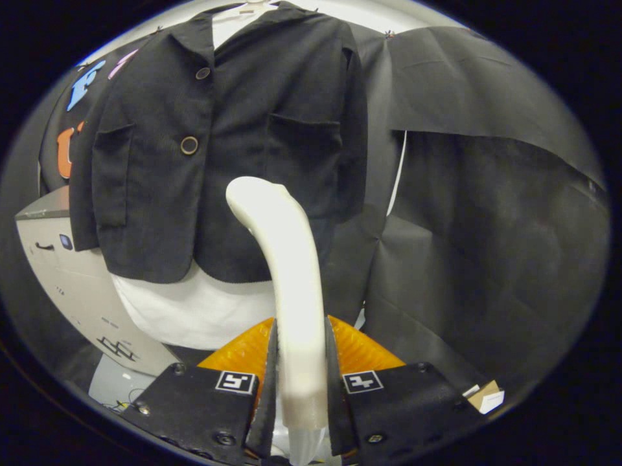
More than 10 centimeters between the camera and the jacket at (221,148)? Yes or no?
yes
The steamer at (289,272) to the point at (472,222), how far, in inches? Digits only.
23.3
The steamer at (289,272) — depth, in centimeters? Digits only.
12.3
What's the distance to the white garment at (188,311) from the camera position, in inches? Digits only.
8.9
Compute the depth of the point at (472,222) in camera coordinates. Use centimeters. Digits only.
46.5
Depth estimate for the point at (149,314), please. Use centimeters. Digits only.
20.4
